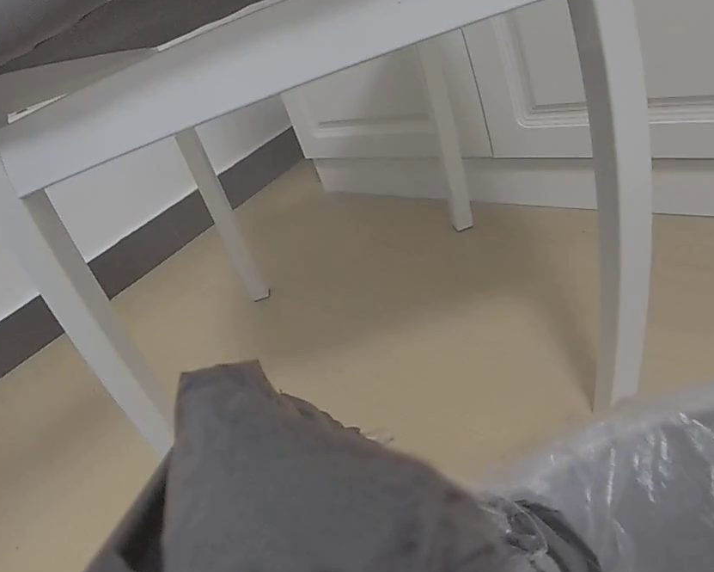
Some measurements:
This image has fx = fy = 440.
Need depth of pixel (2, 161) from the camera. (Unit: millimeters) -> About 176 millimetres.
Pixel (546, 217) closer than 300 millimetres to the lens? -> Nope.
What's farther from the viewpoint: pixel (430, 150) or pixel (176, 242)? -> Pixel (176, 242).
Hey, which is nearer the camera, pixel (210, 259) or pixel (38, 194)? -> Pixel (38, 194).
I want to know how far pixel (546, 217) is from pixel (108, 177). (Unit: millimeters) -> About 775 millimetres.
